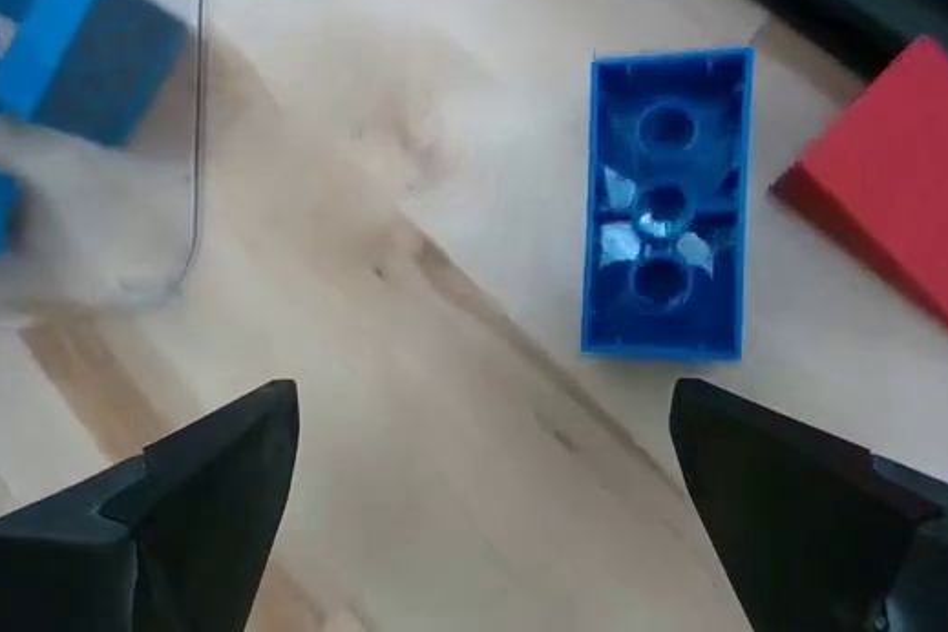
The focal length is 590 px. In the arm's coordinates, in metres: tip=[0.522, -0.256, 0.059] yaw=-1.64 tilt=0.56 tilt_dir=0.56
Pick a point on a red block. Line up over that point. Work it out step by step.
Red block: at (912, 183)
Going straight down, the gripper lands at: (531, 391)
Error right in the picture ≈ 0.077 m
Error up in the picture ≈ 0.042 m
Picture right, in the arm's axes = (cos(yaw), sin(yaw)) = (cos(-1.64), sin(-1.64)) = (-0.069, -0.998)
Picture up, in the arm's axes = (-sin(yaw), cos(yaw)) = (0.998, -0.069)
Move = error right × picture right + error up × picture up = 0.077 × (-0.069, -0.998) + 0.042 × (0.998, -0.069) = (0.037, -0.080) m
Target = tip + move = (0.522, -0.256) + (0.037, -0.080) = (0.559, -0.336) m
Distance to move = √(0.037² + (-0.080)²) = 0.088 m
Lined up before moving (within 0.02 m)? 0.088 ≥ 0.02, so no
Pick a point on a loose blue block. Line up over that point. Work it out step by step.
Loose blue block: at (669, 205)
Going straight down, the gripper lands at: (531, 391)
Error right in the picture ≈ 0.033 m
Error up in the picture ≈ 0.041 m
Picture right, in the arm's axes = (cos(yaw), sin(yaw)) = (cos(-1.64), sin(-1.64)) = (-0.069, -0.998)
Picture up, in the arm's axes = (-sin(yaw), cos(yaw)) = (0.998, -0.069)
Move = error right × picture right + error up × picture up = 0.033 × (-0.069, -0.998) + 0.041 × (0.998, -0.069) = (0.039, -0.036) m
Target = tip + move = (0.522, -0.256) + (0.039, -0.036) = (0.561, -0.292) m
Distance to move = √(0.039² + (-0.036)²) = 0.053 m
Lined up before moving (within 0.02 m)? 0.053 ≥ 0.02, so no
